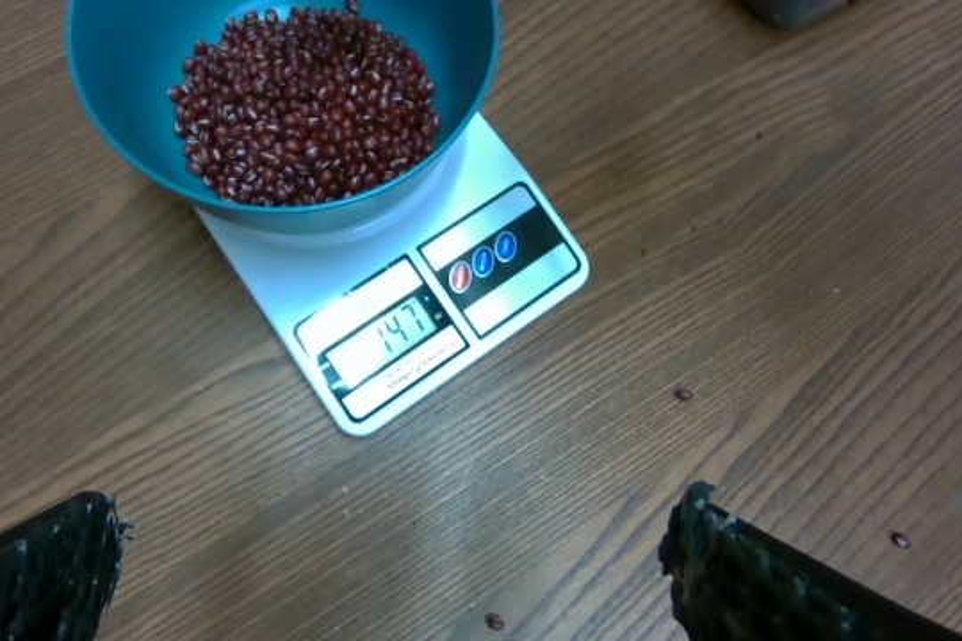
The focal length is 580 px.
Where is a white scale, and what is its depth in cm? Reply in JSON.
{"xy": [392, 296], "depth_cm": 28.3}
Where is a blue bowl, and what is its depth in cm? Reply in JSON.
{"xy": [132, 36], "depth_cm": 24.8}
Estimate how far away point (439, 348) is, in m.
0.283
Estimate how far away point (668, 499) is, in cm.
28.5
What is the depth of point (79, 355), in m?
0.291
